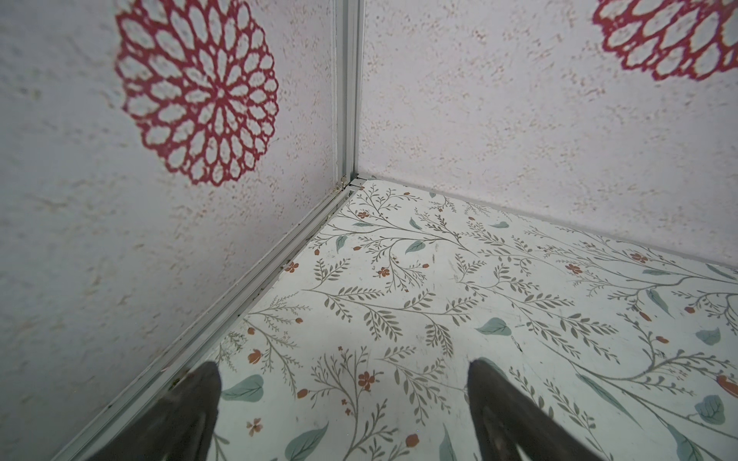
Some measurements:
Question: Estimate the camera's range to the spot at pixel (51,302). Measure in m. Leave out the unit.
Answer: 0.187

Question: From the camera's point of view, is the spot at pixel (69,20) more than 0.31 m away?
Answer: Nope

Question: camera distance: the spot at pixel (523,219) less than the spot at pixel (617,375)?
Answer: Nope

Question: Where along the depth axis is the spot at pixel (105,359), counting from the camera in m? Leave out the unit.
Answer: 0.229

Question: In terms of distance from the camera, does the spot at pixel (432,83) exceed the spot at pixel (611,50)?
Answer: Yep

